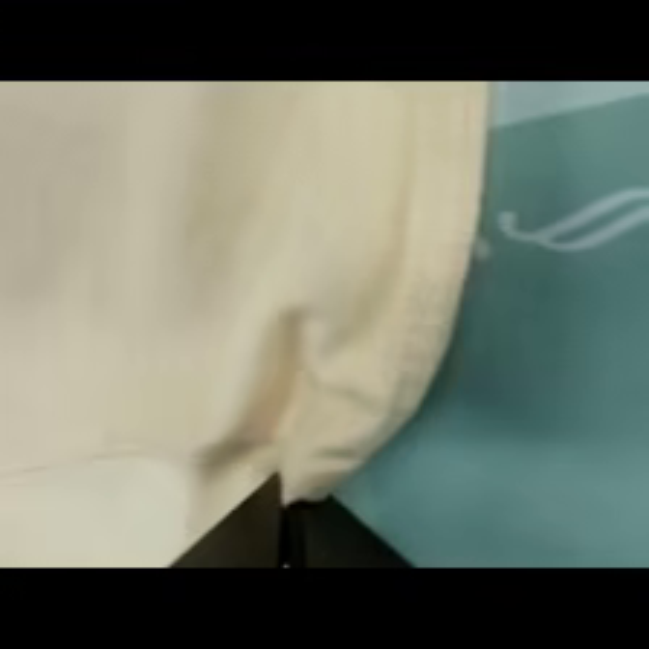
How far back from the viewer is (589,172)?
13.0 cm

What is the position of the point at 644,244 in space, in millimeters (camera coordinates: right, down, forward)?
(72, -23, 132)

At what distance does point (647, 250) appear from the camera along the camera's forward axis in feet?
0.43

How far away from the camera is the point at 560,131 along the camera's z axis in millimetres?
129

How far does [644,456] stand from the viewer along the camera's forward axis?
149mm

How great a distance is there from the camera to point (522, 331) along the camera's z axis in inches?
5.83

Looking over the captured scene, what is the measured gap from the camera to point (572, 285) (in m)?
0.14

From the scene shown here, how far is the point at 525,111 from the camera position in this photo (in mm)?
130

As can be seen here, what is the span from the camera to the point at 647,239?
5.16 inches

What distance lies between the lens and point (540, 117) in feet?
0.42

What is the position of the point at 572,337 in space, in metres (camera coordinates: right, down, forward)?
(0.063, -0.005, 0.145)
